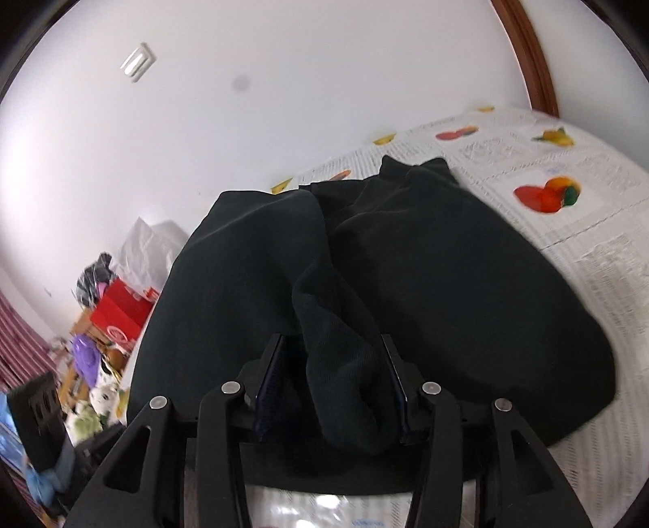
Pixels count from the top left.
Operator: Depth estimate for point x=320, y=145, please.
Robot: Around 490 mm.
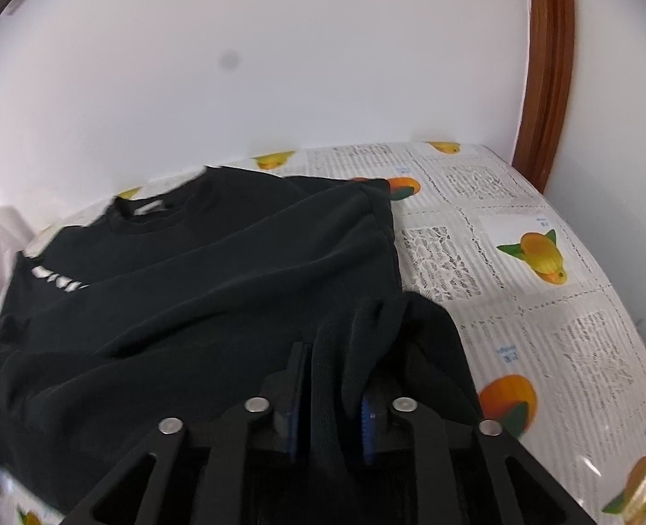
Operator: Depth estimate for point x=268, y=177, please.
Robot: Around 282 mm.
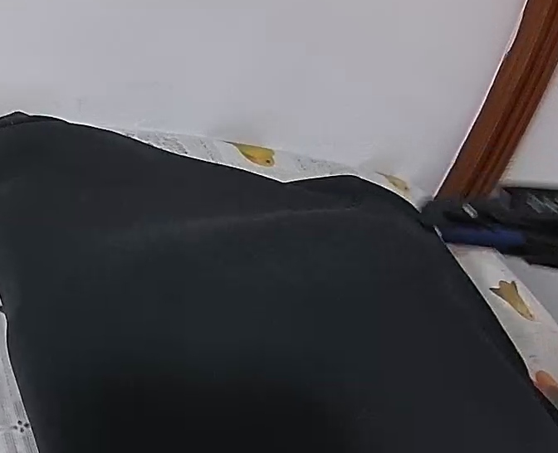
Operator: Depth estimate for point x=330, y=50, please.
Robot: Around 545 mm.
